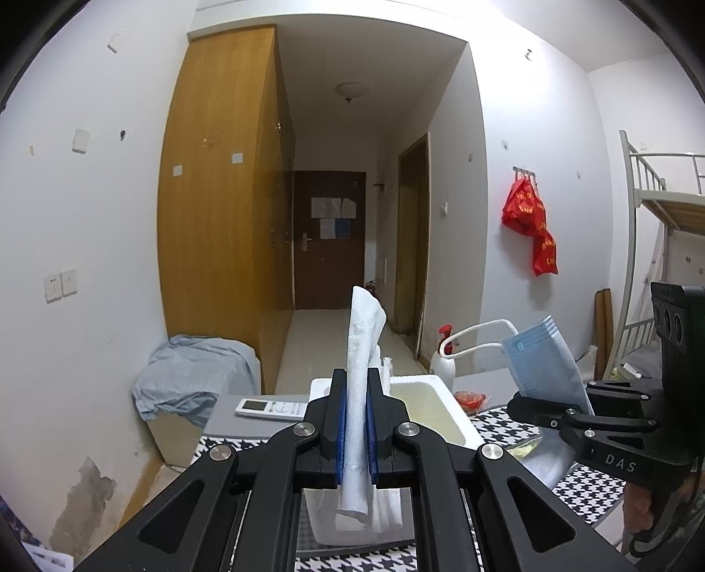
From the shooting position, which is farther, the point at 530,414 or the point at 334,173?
the point at 334,173

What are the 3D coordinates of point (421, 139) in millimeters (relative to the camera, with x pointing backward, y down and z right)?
(-2044, -1493, 600)

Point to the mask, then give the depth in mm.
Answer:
[544, 365], 138 mm

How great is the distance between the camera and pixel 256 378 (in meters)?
1.37

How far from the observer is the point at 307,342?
9.334 feet

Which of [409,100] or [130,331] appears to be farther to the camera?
[409,100]

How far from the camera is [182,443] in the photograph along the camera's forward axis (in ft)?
3.17

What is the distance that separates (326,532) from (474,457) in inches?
10.55

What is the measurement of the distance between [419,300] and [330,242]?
1825 millimetres

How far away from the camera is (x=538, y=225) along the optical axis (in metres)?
1.27

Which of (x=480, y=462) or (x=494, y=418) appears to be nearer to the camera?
(x=480, y=462)

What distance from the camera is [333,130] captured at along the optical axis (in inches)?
125.55

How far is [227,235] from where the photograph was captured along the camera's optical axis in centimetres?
126.9

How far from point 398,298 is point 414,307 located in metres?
0.24

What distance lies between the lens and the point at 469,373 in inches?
63.04

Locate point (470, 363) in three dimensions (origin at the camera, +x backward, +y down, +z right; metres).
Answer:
(-1.599, 0.363, 0.741)

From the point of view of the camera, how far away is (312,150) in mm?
3464

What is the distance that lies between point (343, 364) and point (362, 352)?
230.8cm
